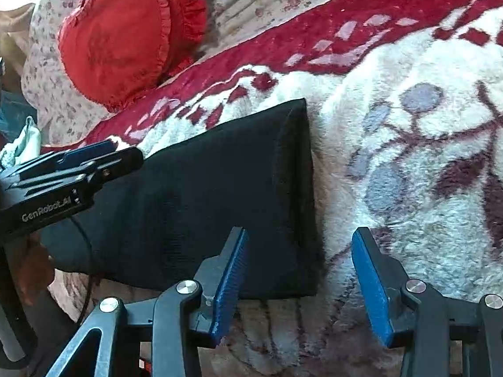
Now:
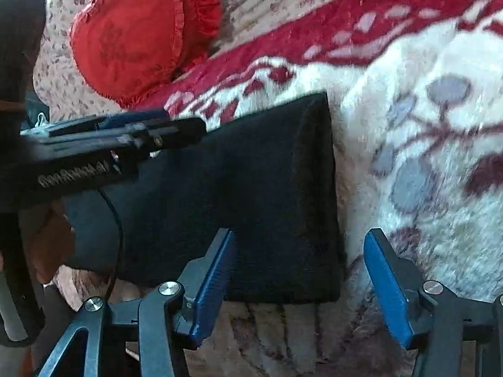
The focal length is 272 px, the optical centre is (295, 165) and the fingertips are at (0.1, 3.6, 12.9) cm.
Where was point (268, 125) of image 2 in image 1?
[251, 131]
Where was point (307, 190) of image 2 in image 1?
[287, 193]
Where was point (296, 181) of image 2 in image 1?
[277, 185]
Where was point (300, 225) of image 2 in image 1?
[282, 226]
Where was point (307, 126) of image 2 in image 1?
[287, 134]
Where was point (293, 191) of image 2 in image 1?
[274, 194]
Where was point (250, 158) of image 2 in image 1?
[233, 164]
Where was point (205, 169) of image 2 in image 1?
[192, 175]
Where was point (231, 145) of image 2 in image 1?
[215, 152]
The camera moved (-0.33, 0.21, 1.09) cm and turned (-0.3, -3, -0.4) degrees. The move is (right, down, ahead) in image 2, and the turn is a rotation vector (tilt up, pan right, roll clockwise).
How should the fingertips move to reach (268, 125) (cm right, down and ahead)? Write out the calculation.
Match in image 1: (251, 131)
Lens distortion: small
Corrected for the turn = (251, 131) rotated by (0.3, 3, 0.4) degrees = (266, 130)
Disparity in y = 130 - 125 = 5 px, too small to triangulate
Depth by eye ≈ 16.2 cm
Right of the camera = (x - centre x) · depth / focal length = (268 - 295) · 16.2 / 272 = -1.6 cm
Down from the camera = (y - centre y) · depth / focal length = (125 - 165) · 16.2 / 272 = -2.4 cm
From the fingertips = (right, down, depth) - fingertips = (-1.6, -2.4, 16.2) - (0.1, 3.6, 12.9) = (-1.7, -6.0, 3.3) cm
Between the fingers? no
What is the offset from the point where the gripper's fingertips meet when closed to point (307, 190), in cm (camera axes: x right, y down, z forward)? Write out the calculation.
Match in image 1: (287, 193)
Lens distortion: small
Corrected for the turn = (287, 193) rotated by (0.3, 3, 0.4) degrees = (301, 192)
Disparity in x = 301 - 307 = -6 px, too small to triangulate
Depth by eye ≈ 13.3 cm
Right of the camera = (x - centre x) · depth / focal length = (307 - 295) · 13.3 / 272 = 0.6 cm
Down from the camera = (y - centre y) · depth / focal length = (190 - 165) · 13.3 / 272 = 1.2 cm
From the fingertips = (right, down, depth) - fingertips = (0.6, 1.2, 13.3) - (0.1, 3.6, 12.9) = (0.5, -2.4, 0.4) cm
Between the fingers? no
